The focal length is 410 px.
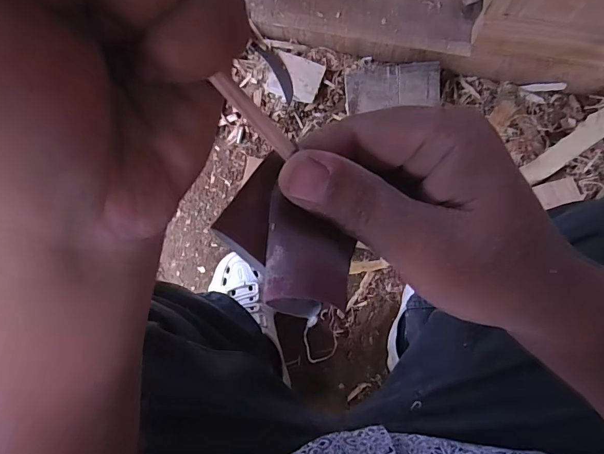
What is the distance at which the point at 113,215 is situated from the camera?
5.09 inches

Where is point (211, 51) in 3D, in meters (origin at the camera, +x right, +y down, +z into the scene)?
(-0.024, -0.048, 0.114)

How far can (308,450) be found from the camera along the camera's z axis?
0.307 meters

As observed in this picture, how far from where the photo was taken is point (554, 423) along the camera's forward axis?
0.276 metres

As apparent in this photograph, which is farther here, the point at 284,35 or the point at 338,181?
the point at 284,35

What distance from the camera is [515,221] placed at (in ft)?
0.455

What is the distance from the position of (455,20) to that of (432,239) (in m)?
0.736

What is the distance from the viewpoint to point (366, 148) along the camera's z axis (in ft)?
0.477

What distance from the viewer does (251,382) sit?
40.2cm

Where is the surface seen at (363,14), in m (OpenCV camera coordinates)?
(0.113, -0.387, 0.729)

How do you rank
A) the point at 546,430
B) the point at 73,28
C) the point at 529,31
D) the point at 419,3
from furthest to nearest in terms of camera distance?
1. the point at 419,3
2. the point at 529,31
3. the point at 546,430
4. the point at 73,28

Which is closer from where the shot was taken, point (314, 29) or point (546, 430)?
point (546, 430)

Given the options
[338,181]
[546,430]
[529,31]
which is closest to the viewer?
[338,181]

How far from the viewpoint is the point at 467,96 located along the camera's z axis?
2.441 ft

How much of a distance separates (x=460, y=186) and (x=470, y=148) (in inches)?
0.54

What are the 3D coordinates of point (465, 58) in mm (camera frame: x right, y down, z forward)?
(295, -304, 706)

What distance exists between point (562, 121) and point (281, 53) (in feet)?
1.793

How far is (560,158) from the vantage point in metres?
0.700

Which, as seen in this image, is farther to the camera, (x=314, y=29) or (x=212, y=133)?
(x=314, y=29)

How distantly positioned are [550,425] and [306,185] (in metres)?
0.274

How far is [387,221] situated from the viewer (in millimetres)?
137

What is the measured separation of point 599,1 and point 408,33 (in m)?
0.295

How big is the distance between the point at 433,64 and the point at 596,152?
0.345 m
